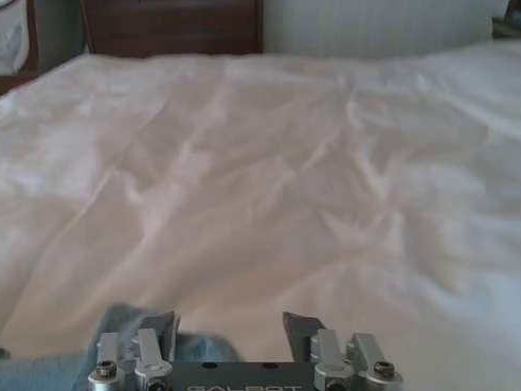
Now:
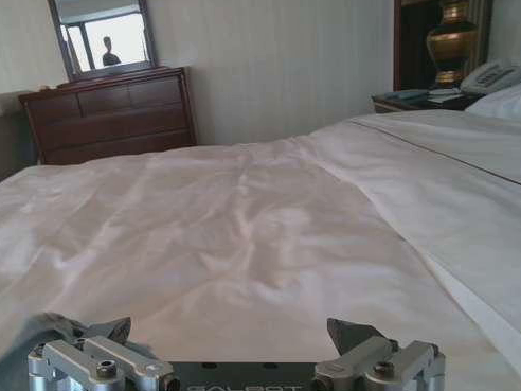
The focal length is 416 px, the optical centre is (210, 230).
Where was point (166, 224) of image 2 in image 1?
[267, 159]
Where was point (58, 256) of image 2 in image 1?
[132, 185]
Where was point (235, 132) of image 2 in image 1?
[306, 43]
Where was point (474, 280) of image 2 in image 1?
out of view
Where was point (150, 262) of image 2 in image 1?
[258, 215]
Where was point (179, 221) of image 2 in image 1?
[283, 158]
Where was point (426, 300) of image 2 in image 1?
out of view
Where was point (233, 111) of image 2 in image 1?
[308, 17]
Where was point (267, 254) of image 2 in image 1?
[423, 232]
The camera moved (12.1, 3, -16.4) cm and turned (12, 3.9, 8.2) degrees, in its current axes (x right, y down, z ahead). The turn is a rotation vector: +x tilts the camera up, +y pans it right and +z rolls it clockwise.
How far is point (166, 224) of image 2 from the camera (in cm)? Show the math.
In image 1: (267, 159)
Lens distortion: small
With the camera's turn undone = (267, 159) rotated by (-12, -3.9, -8.2) degrees = (233, 242)
Parallax in x = 233 - 166 = 67 px
Pixels from centre = 233 - 210 = 23 px
Depth = (focal length · move right - pixels from centre · move ahead) / parallax = (416 · 12.1 - 23 · (-16.4)) / 67 = (5033.6 - (-377.2)) / 67 = 5410.8 / 67 = 80.8 cm
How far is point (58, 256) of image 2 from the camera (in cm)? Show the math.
In image 1: (132, 185)
Lens distortion: small
With the camera's turn undone = (132, 185) rotated by (-12, -3.9, -8.2) degrees = (103, 286)
Parallax in x = 103 - 58 = 45 px
Pixels from centre = 103 - 210 = -107 px
Depth = (focal length · move right - pixels from centre · move ahead) / parallax = (416 · 12.1 - (-107) · (-16.4)) / 45 = (5033.6 - 1754.8) / 45 = 3278.8 / 45 = 72.9 cm
